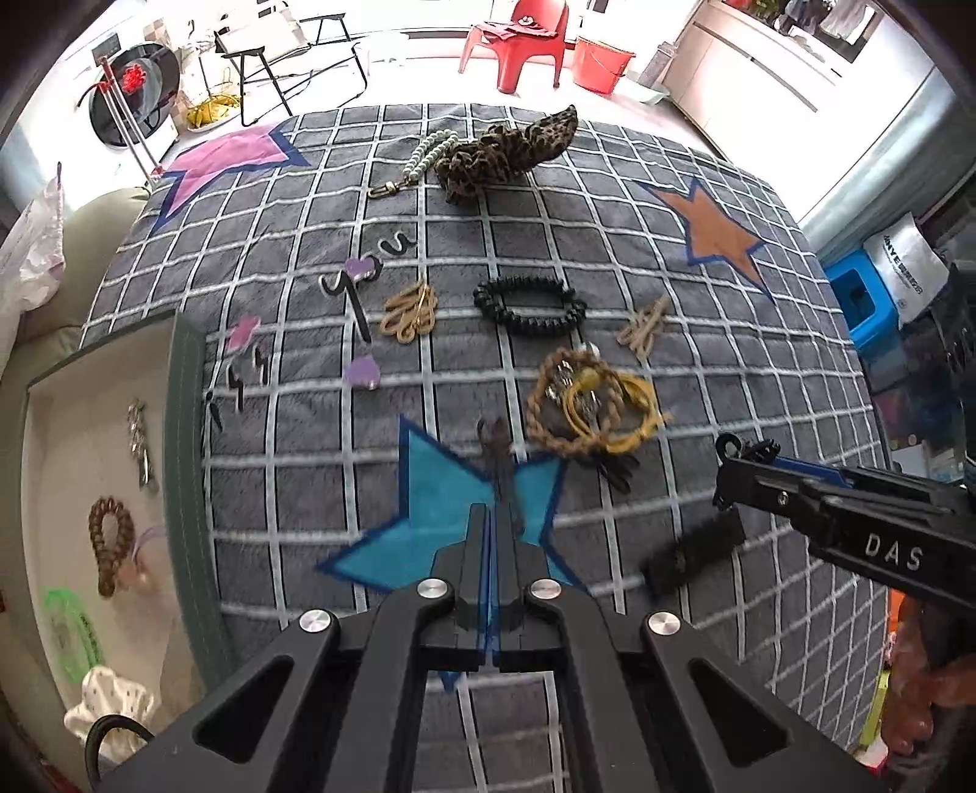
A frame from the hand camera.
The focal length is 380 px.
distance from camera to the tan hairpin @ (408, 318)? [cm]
20.3 cm
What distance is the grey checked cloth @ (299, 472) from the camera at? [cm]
17.2 cm
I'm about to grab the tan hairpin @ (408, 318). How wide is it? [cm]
3.7 cm
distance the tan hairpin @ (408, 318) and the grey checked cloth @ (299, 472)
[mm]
103 mm
